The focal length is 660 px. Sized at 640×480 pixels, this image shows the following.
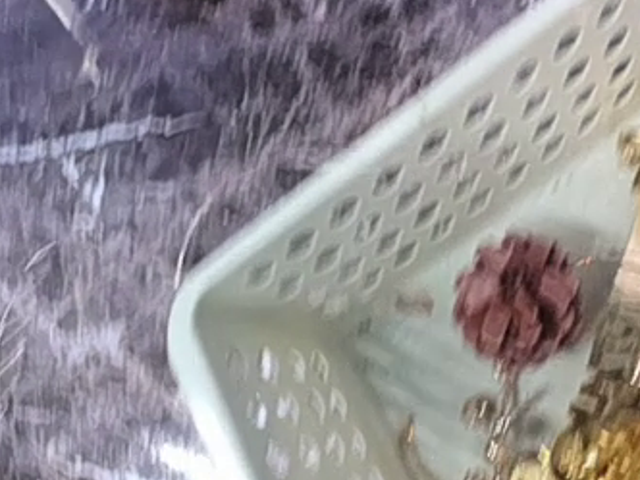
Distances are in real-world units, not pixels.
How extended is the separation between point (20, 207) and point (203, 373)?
0.764ft

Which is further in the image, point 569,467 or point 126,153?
point 126,153

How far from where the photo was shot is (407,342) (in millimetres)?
229

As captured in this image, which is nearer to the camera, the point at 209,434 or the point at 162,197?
the point at 209,434

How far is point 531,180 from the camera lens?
21.0cm

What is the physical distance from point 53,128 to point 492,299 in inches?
10.58

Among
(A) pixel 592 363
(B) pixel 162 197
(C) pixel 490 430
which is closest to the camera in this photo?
(A) pixel 592 363

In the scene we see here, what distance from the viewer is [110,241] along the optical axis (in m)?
0.307

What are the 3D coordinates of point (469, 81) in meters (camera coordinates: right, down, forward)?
(0.036, -0.037, 0.152)

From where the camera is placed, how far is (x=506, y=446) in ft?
0.663

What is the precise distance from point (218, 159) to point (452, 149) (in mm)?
140

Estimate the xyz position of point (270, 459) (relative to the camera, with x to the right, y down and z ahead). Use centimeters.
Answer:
(-1.2, 5.7, 16.4)

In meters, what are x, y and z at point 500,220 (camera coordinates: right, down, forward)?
(0.062, -0.007, 0.222)

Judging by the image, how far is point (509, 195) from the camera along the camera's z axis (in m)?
0.213

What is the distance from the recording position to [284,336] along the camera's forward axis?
8.10 inches

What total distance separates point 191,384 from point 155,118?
0.180m

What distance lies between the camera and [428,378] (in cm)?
22.3

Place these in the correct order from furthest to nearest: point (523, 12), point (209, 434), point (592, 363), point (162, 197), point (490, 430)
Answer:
point (162, 197) > point (523, 12) > point (490, 430) > point (592, 363) > point (209, 434)

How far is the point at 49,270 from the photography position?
32.4 centimetres

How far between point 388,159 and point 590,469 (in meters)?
0.111

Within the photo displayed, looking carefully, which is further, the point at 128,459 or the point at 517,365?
the point at 128,459

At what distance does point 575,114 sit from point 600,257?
4.8cm

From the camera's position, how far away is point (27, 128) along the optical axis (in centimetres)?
36.0
